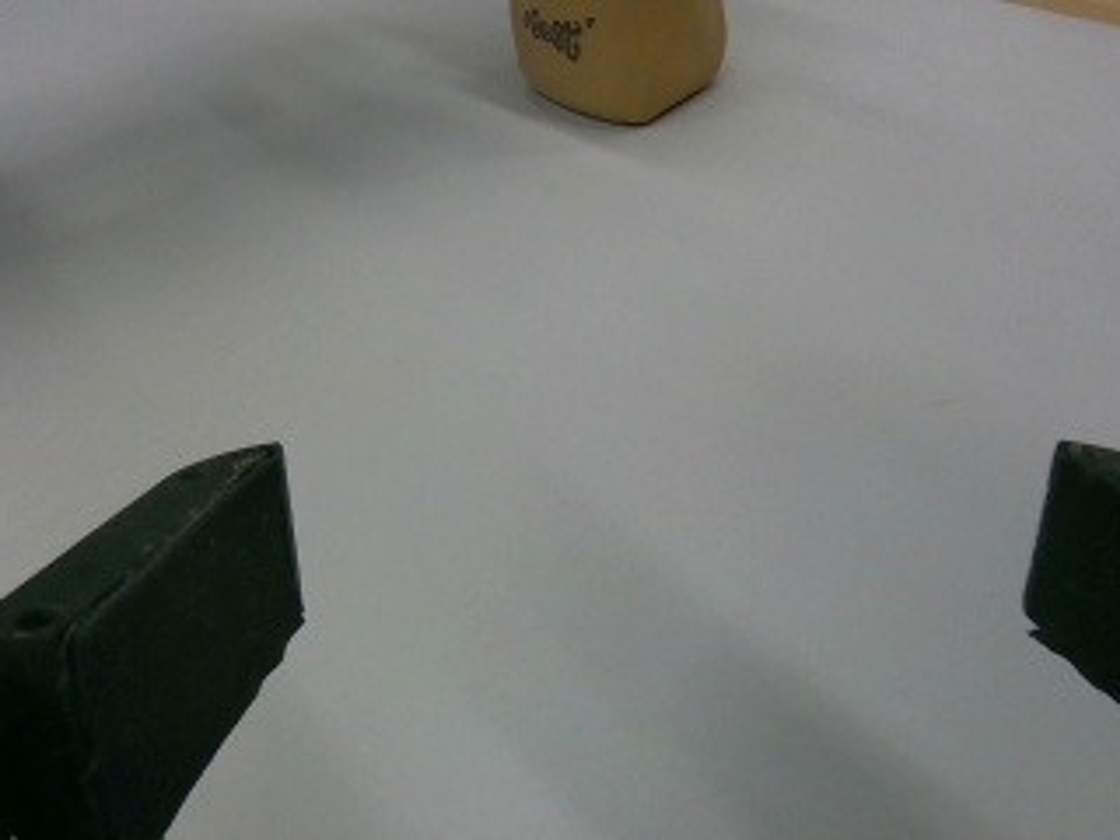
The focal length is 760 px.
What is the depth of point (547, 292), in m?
0.228
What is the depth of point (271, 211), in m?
0.275
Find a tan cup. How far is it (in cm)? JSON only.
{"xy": [614, 57], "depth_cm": 26.6}
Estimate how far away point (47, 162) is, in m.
0.319
